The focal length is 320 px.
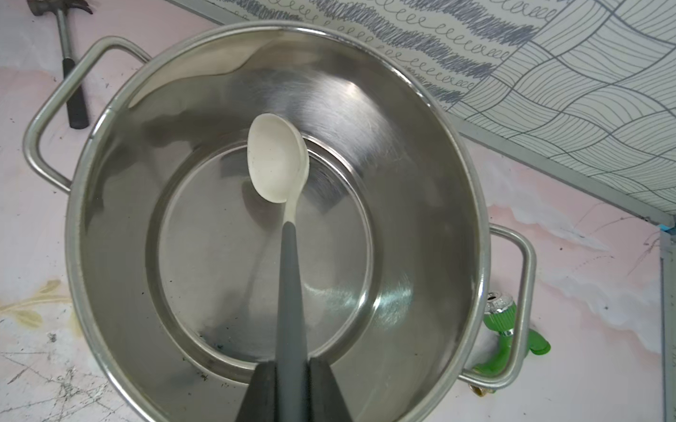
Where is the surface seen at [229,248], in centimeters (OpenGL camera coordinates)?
(-12.0, -3.8, -33.7)

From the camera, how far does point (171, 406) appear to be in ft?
0.556

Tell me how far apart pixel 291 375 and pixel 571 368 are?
472 mm

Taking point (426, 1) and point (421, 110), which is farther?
point (426, 1)

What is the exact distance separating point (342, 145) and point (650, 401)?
0.473m

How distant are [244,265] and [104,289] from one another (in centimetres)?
16.8

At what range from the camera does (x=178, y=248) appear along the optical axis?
12.52 inches

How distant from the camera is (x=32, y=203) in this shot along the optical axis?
0.937ft

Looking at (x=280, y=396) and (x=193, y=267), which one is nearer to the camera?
(x=280, y=396)

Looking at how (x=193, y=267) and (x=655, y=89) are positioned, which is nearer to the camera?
(x=193, y=267)

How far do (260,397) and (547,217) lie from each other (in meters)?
0.499

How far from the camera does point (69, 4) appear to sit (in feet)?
1.085

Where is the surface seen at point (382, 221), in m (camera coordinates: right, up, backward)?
(0.047, -0.011, -0.374)

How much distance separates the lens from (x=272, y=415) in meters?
0.073

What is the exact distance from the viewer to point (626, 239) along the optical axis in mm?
512

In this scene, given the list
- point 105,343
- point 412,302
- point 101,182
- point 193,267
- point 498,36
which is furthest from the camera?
point 498,36

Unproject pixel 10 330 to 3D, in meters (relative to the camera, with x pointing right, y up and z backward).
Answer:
(-0.308, -0.106, -0.260)

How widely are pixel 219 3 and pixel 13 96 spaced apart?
27.4 centimetres

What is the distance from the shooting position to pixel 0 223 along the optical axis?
27.3 centimetres

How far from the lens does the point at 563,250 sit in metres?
0.475

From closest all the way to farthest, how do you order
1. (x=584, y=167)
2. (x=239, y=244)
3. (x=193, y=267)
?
(x=193, y=267) < (x=239, y=244) < (x=584, y=167)

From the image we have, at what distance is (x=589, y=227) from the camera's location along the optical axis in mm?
497

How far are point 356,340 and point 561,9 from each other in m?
0.360
